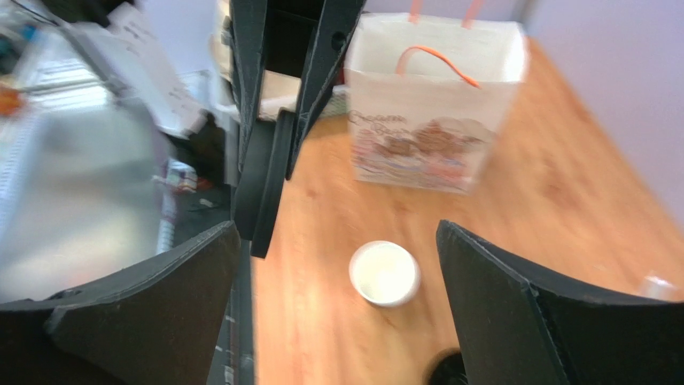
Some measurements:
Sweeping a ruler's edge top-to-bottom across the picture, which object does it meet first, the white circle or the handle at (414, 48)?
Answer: the handle
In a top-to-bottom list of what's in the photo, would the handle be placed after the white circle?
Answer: no
